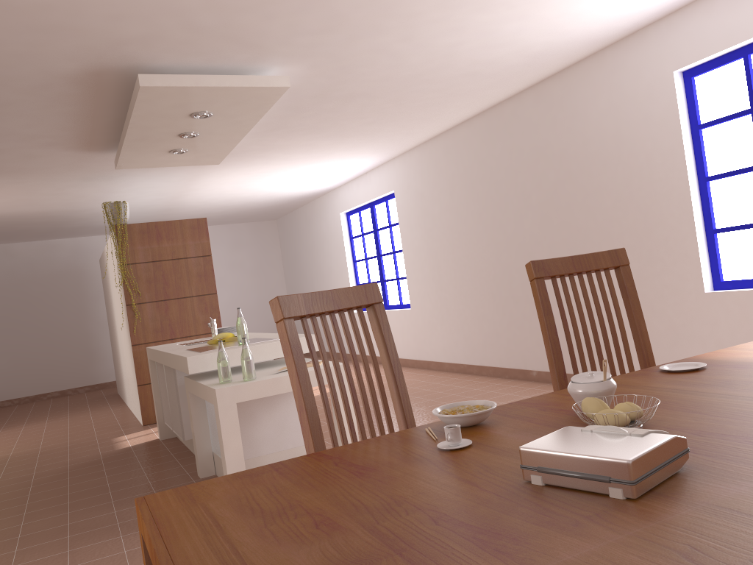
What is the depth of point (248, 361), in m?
3.451
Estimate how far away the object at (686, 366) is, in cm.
163.2
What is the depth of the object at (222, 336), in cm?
464.9
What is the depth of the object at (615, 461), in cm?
95.1
